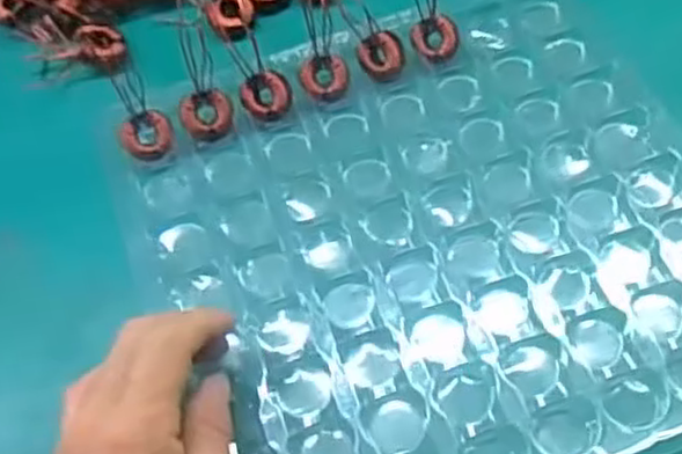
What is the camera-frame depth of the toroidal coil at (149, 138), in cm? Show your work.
Opposite edges: (118, 136), (174, 136)
Actual size parallel to the image plane ≈ 3.1 cm
Size in the image = 174 − 118 = 56 px
Focal length ≈ 840 px
Depth = focal length × actual size / size in the image = 840 × 3.1 / 56 = 46.5 cm
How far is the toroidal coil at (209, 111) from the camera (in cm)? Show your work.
Opposite edges: (179, 115), (233, 115)
Actual size parallel to the image plane ≈ 3.0 cm
Size in the image = 233 − 179 = 54 px
Depth = focal length × actual size / size in the image = 840 × 3.0 / 54 = 46.7 cm
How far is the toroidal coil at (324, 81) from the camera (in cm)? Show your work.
Opposite edges: (299, 78), (349, 78)
Actual size parallel to the image plane ≈ 2.9 cm
Size in the image = 349 − 299 = 50 px
Depth = focal length × actual size / size in the image = 840 × 2.9 / 50 = 48.7 cm
